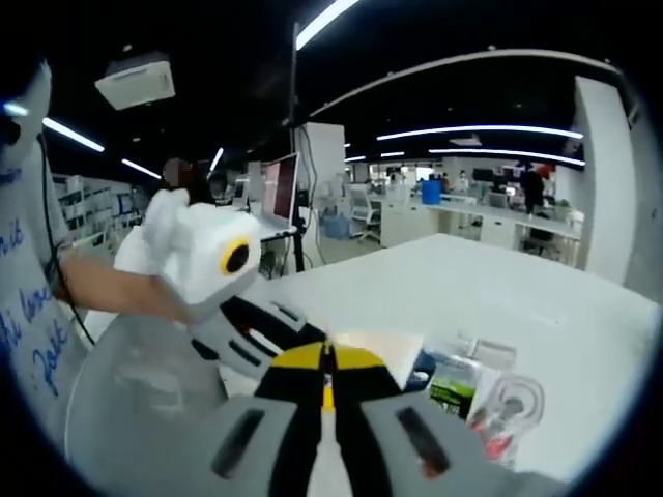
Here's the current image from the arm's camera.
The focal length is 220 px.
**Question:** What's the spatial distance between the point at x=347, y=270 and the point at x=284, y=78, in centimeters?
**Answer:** 60.2

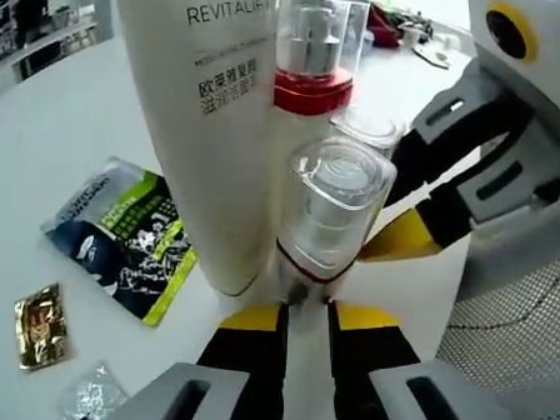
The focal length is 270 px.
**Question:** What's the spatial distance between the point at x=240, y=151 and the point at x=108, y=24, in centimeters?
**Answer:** 280.2

